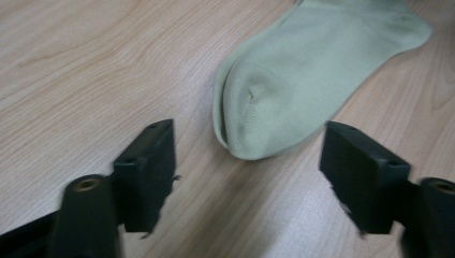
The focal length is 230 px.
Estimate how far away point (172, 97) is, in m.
0.148
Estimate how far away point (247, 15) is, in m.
0.181
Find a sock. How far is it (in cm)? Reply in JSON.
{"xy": [288, 80], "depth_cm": 15.1}
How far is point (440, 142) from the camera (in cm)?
15.6
